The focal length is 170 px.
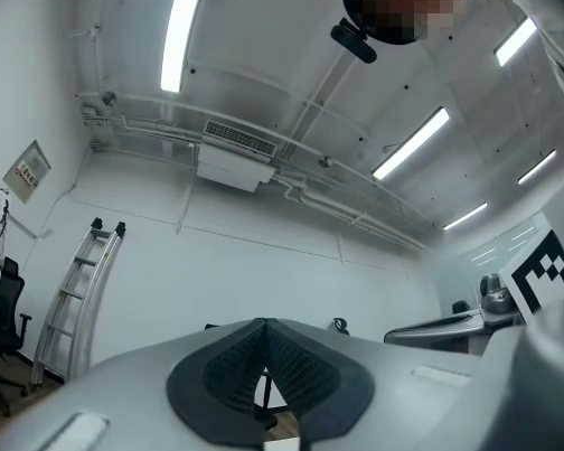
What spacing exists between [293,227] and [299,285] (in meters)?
3.296

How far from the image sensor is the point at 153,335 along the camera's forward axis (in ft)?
13.515

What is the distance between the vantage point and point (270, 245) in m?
8.218

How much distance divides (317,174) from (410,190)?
8358 millimetres

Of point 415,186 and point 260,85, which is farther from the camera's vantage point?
point 415,186

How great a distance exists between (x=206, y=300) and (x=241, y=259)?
7.573 ft

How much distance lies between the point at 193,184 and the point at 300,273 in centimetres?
716.4

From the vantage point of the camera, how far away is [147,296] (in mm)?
4675

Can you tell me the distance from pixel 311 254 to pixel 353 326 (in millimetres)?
4542

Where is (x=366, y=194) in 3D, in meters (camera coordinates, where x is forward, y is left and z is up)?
(12.179, -6.347, 2.419)

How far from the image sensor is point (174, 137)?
6669mm

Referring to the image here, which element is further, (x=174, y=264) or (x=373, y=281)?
(x=373, y=281)

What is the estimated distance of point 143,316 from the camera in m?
4.277

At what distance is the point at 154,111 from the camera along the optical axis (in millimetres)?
5789

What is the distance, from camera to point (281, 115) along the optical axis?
7247 millimetres

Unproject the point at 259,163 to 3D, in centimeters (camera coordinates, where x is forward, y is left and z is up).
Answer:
(720.1, 97.2, 270.9)

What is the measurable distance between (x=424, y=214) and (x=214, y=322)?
62.200ft

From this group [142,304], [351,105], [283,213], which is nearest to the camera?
[142,304]

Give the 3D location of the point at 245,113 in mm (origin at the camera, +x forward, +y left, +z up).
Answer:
(7076, 1591, 5231)

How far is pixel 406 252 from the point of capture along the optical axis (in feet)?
48.568

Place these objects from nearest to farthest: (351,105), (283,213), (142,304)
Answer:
(142,304), (351,105), (283,213)

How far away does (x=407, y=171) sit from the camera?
1023.7 cm

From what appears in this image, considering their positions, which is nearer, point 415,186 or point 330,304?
point 330,304
